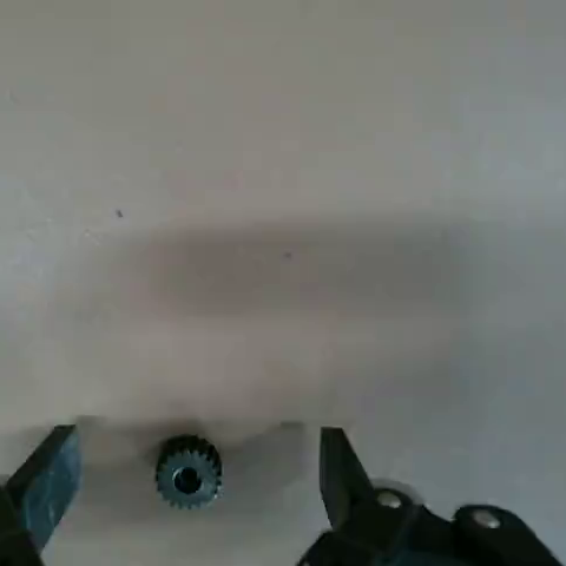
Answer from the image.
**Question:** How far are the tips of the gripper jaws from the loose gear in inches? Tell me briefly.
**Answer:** Looks like 0.5 inches.

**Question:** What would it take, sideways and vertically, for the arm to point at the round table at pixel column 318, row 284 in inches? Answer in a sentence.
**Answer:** This image doesn't seem to have a round table in it.

